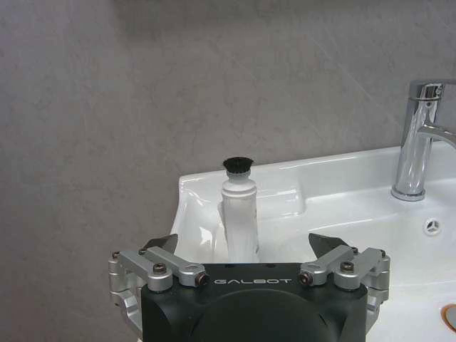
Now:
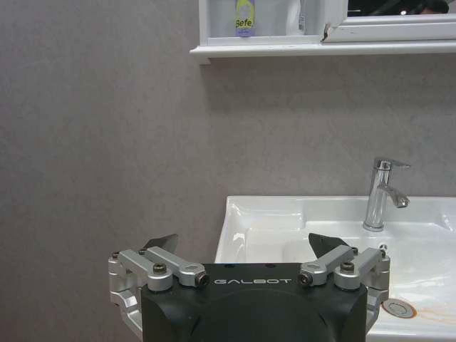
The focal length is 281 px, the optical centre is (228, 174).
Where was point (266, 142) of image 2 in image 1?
[229, 82]
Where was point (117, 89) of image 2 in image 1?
out of view
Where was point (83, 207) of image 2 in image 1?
out of view
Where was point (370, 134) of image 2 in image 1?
[394, 47]
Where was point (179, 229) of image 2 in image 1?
[117, 234]
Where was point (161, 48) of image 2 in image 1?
out of view
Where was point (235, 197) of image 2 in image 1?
[192, 178]
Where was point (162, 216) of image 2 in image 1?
[88, 219]
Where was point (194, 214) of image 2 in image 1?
[136, 209]
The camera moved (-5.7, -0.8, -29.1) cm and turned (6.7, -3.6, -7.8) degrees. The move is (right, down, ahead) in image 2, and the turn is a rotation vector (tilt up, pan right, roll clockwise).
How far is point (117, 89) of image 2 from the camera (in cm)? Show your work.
Match in image 1: out of view, so can't triangulate
Depth ≈ 76.8 cm
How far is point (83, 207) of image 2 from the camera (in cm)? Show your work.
Match in image 1: out of view, so can't triangulate
Depth ≈ 85.3 cm
